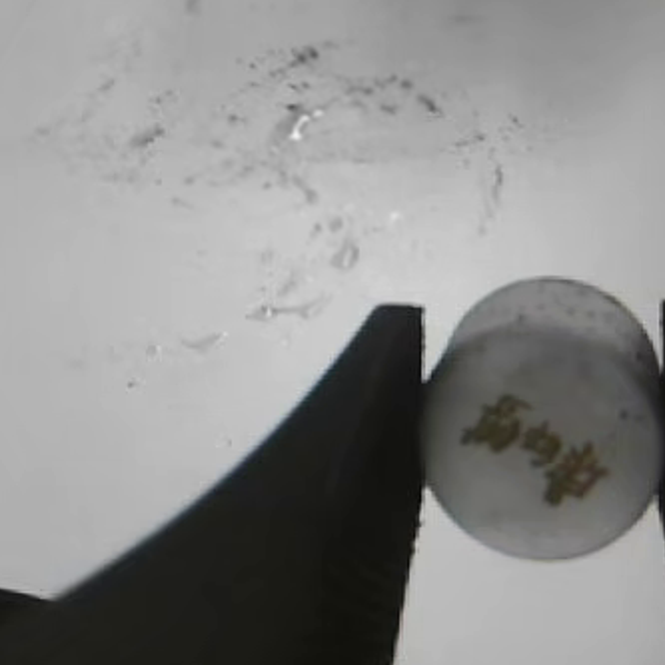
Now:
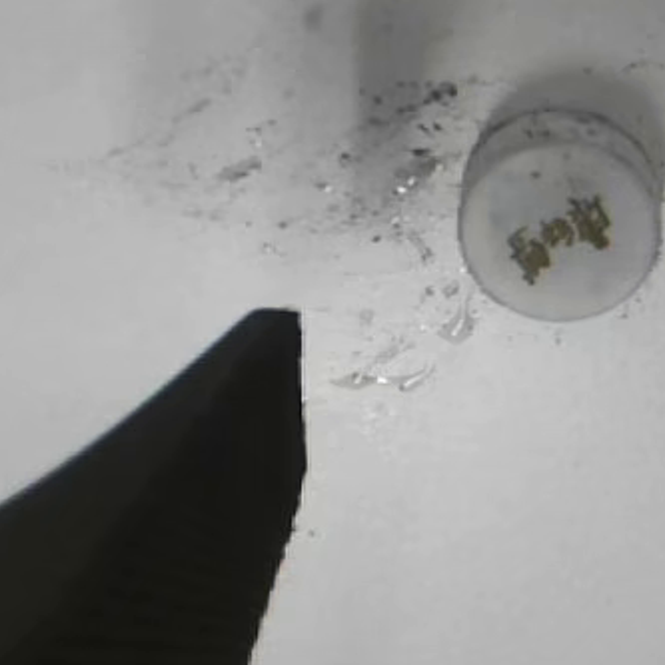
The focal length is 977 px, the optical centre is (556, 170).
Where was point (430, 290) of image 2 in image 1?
[318, 226]
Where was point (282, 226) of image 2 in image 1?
[187, 182]
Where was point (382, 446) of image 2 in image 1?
[293, 370]
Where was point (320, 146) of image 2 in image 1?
[211, 111]
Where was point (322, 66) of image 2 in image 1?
[205, 42]
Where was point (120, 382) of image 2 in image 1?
[63, 334]
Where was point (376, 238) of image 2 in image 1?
[266, 185]
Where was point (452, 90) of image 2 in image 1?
[313, 53]
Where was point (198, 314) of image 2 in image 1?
[124, 266]
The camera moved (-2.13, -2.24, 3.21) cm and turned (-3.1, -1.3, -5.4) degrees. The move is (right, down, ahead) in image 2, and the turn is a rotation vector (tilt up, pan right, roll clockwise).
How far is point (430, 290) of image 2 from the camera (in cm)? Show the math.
Same point in image 1: (318, 226)
Lens distortion: small
Without the rotation = (318, 226) rotated by (3.1, 1.3, 5.4) degrees = (340, 152)
Shift in y = 152 − 290 = -138 px
Pixels from centre = 152 − 170 = -18 px
Depth = (focal length × move down − pixels from centre × move ahead) / shift = (977 × (-2.24) − (-18) × 3.21) / (-138) = (-2188.48 − (-57.78)) / (-138) = -2130.7 / (-138) = 15.4 cm
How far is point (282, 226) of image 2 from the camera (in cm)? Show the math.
Same point in image 1: (187, 182)
Lens distortion: small
Without the rotation = (187, 182) rotated by (3.1, 1.3, 5.4) degrees = (214, 96)
Shift in y = 96 − 226 = -130 px
Pixels from centre = 96 − 170 = -74 px
Depth = (focal length × move down − pixels from centre × move ahead) / shift = (977 × (-2.24) − (-74) × 3.21) / (-130) = (-2188.48 − (-237.54)) / (-130) = -1950.94 / (-130) = 15.0 cm
